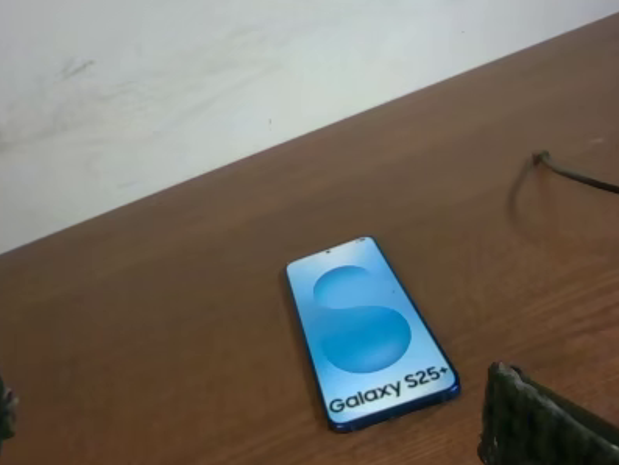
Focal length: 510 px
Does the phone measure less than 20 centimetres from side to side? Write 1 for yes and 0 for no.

1

